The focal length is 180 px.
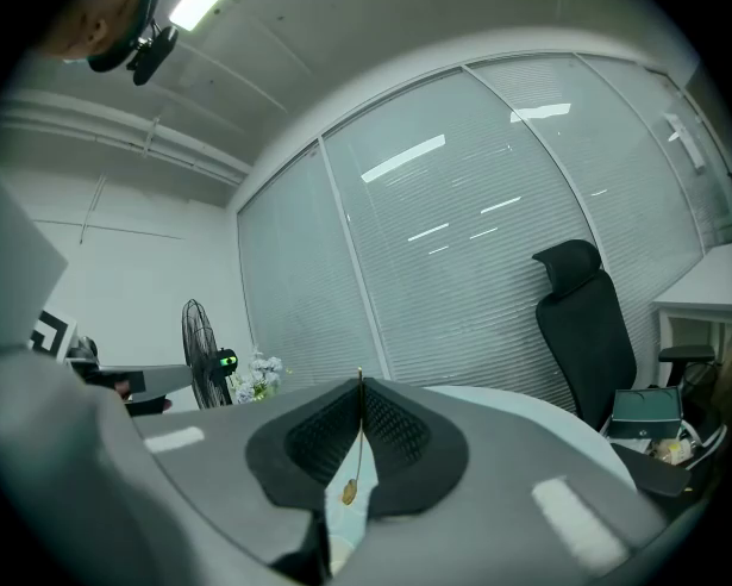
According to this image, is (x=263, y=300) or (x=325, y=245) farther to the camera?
(x=263, y=300)

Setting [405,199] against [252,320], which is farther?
[252,320]

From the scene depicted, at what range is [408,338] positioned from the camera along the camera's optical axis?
31.13 inches

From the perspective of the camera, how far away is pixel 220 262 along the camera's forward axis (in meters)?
1.438

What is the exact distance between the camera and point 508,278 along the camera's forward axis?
61.4 centimetres

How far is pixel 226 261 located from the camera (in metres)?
1.489

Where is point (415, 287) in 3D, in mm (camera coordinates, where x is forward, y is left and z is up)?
(779, -220, 23)

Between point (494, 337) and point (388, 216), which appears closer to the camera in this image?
point (494, 337)

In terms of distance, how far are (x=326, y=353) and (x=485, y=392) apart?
2.601 feet

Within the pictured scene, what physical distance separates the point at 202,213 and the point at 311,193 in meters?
1.392

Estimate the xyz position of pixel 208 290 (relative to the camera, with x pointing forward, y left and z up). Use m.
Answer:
(1.279, 1.379, 0.020)

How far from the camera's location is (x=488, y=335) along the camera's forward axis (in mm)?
648

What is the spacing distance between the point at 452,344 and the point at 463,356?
0.069 metres

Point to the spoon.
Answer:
(351, 486)

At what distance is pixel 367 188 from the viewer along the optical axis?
2.885 ft

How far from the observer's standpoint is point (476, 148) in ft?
2.083

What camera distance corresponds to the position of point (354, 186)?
3.001 ft

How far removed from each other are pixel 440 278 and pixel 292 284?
0.882 meters
